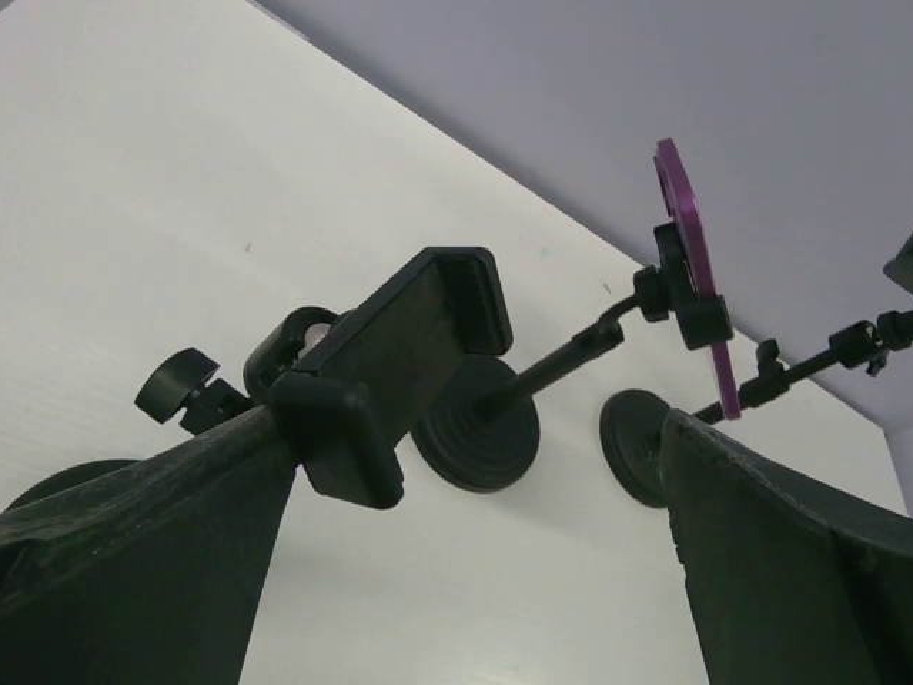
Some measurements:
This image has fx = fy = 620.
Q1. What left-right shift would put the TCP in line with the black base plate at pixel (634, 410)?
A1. Right by 13.1 centimetres.

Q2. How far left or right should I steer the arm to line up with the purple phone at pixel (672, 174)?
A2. Right by 8.1 centimetres.

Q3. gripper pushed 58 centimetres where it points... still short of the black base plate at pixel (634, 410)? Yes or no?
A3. No.

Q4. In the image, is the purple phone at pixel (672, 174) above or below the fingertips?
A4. Above.

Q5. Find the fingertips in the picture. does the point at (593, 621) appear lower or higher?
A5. Lower.

